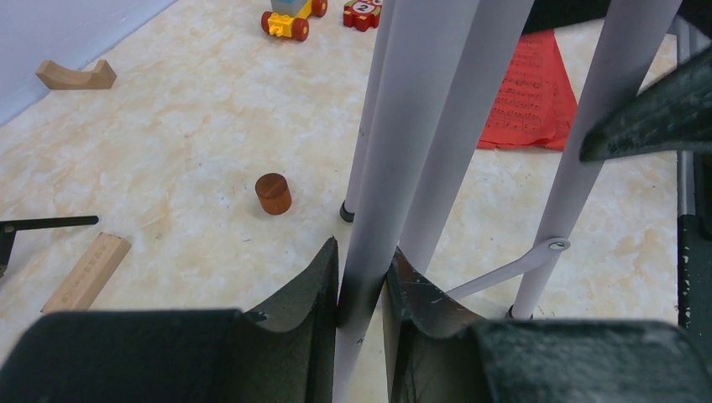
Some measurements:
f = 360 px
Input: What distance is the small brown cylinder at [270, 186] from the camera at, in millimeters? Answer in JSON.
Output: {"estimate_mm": 330}
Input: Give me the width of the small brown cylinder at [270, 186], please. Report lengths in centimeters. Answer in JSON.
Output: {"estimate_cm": 2.8}
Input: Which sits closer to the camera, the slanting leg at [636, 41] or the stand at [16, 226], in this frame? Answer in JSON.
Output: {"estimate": "slanting leg"}
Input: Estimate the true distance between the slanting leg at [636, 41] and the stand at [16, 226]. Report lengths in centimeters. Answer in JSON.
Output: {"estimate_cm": 40.4}
